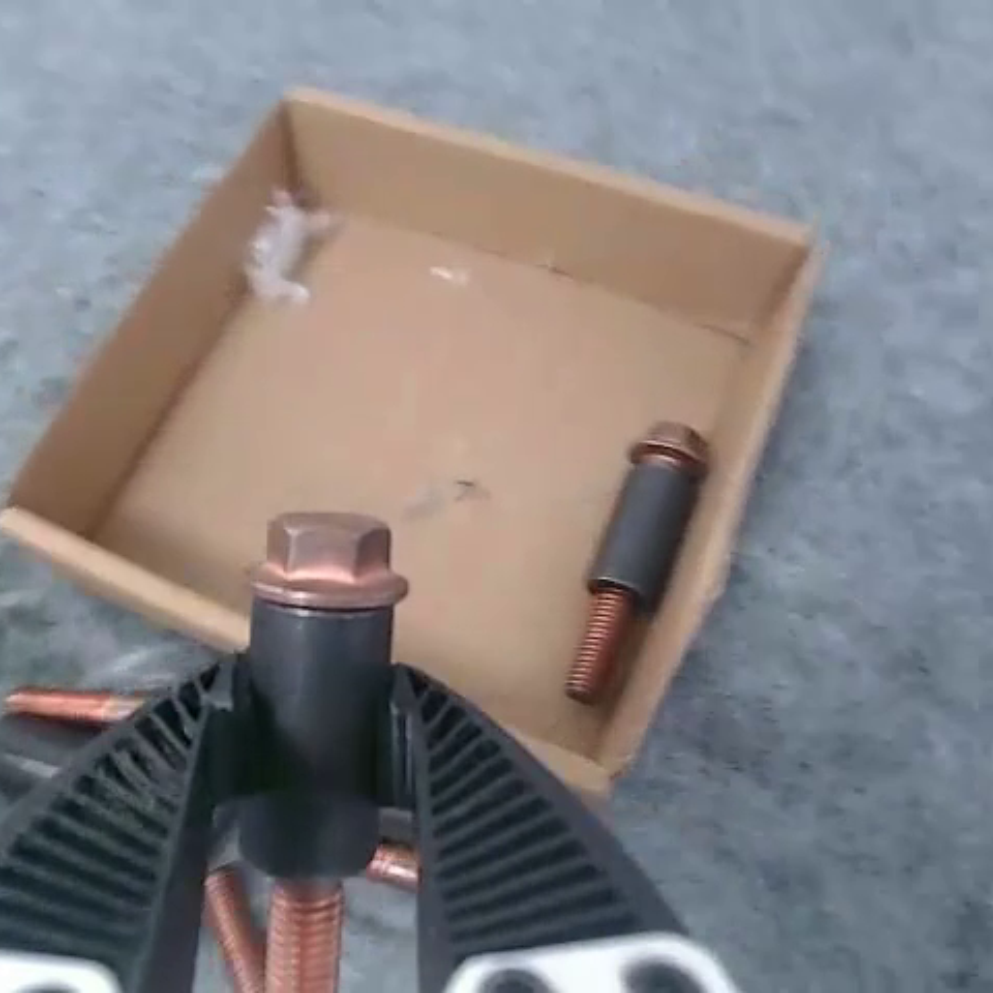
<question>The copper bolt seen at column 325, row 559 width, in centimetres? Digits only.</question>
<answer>1.5</answer>
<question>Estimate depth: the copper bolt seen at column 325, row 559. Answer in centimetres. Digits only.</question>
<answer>11.3</answer>
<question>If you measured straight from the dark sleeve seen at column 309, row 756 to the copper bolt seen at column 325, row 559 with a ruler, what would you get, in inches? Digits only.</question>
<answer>1.0</answer>
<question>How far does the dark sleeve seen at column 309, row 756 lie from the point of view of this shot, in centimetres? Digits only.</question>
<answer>11.5</answer>
